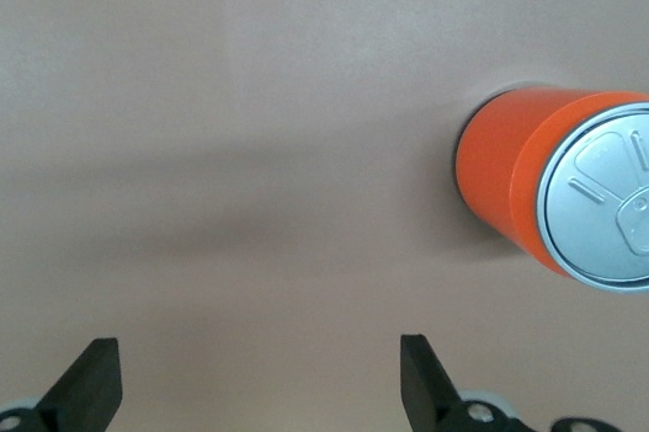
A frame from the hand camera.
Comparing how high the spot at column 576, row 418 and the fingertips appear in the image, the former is lower.
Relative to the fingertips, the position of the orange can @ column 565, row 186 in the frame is higher.
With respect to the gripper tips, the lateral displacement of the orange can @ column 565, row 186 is 24.3 cm right.
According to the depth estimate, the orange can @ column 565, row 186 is 39.8 cm from the camera.
